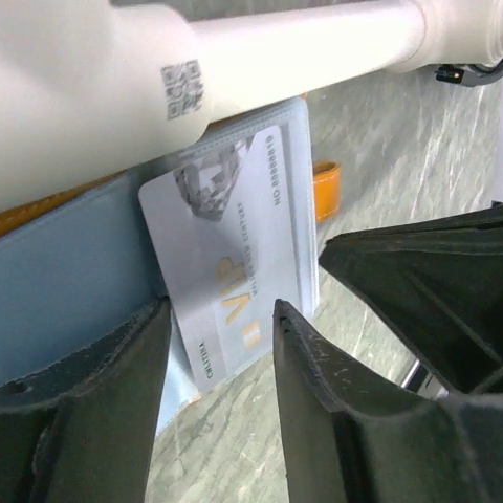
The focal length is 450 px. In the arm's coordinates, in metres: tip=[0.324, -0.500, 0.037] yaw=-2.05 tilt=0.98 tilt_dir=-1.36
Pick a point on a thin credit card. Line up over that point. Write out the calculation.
Thin credit card: pixel (216, 204)
Where the gripper would land: (208, 302)
Error right in the picture ≈ 0.000 m
Error up in the picture ≈ 0.034 m
Picture right, in the arm's axes = (cos(yaw), sin(yaw)) = (cos(-2.05), sin(-2.05)) = (-0.461, -0.887)
Picture up, in the arm's axes = (-sin(yaw), cos(yaw)) = (0.887, -0.461)
Move = error right × picture right + error up × picture up = 0.000 × (-0.461, -0.887) + 0.034 × (0.887, -0.461) = (0.030, -0.016) m
Goal = tip + move = (0.324, -0.500) + (0.030, -0.016) = (0.354, -0.516) m
Distance to move = √(0.030² + (-0.016)²) = 0.034 m
Lined up before moving (within 0.02 m)? 0.034 ≥ 0.02, so no
